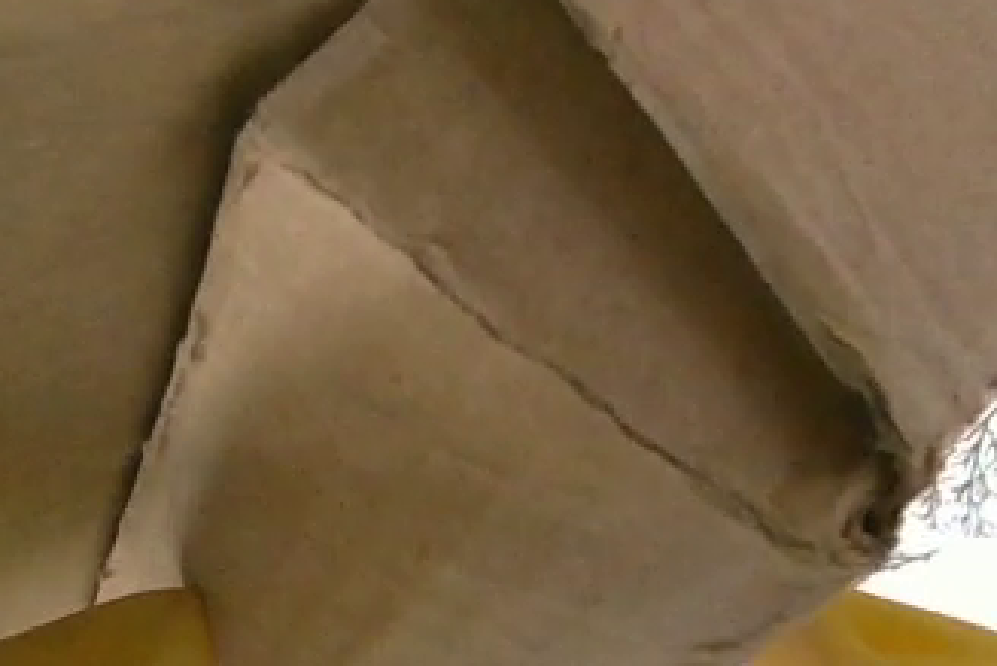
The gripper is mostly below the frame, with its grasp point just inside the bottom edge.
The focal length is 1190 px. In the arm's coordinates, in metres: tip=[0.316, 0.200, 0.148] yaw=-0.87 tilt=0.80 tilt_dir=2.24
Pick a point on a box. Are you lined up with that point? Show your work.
Box: pixel (493, 503)
Where the gripper would land if it went straight down: (486, 649)
Gap right in the picture ~ 0.011 m
Gap up in the picture ~ 0.026 m
Picture right, in the arm's axes = (cos(yaw), sin(yaw)) = (cos(-0.87), sin(-0.87)) = (0.645, -0.764)
Picture up, in the arm's axes = (-sin(yaw), cos(yaw)) = (0.764, 0.645)
Move = gap right * picture right + gap up * picture up = 0.011 * (0.645, -0.764) + 0.026 * (0.764, 0.645) = (0.027, 0.008) m
Goal = tip + move = (0.316, 0.200) + (0.027, 0.008) = (0.343, 0.208) m
Length of the move = sqrt(0.027**2 + 0.008**2) = 0.028 m
Lined up (within 0.02 m)? 0.028 >= 0.02, so no
